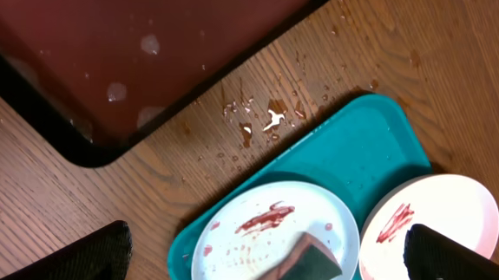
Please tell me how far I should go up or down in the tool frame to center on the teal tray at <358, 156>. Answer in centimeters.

The gripper should go 8.9 cm down.

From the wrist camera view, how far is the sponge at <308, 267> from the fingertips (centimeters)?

Something like 23.9 cm.

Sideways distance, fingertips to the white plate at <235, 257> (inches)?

Approximately 1.4 in left.

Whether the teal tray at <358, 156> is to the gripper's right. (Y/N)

Y

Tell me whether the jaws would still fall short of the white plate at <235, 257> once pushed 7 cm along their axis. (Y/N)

Y

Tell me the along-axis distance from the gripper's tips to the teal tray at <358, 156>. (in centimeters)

That'd be 20.8 cm.

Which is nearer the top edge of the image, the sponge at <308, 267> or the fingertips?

The fingertips are nearer the top of the image than the sponge at <308, 267>.

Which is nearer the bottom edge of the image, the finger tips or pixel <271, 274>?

Pixel <271, 274> is nearer the bottom of the image than the finger tips.

